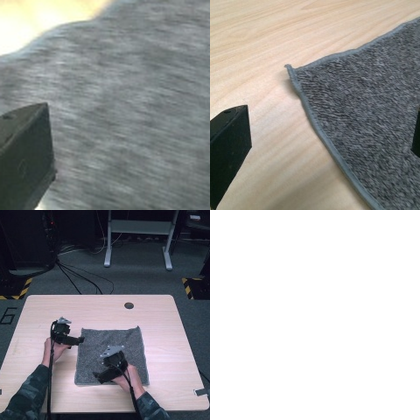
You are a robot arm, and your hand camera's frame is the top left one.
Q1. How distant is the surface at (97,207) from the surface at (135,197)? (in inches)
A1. The segment joining the surface at (135,197) and the surface at (97,207) has a length of 0.6 in.

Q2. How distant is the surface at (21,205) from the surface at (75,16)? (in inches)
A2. The segment joining the surface at (75,16) and the surface at (21,205) has a length of 5.1 in.

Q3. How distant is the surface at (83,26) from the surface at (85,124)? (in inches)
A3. The segment joining the surface at (85,124) and the surface at (83,26) has a length of 2.2 in.

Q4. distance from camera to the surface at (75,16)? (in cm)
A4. The camera sees the surface at (75,16) at a depth of 19.1 cm.

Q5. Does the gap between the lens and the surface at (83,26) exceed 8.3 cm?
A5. yes

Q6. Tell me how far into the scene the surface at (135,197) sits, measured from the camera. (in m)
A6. Measured from the camera, the surface at (135,197) is 0.142 m away.

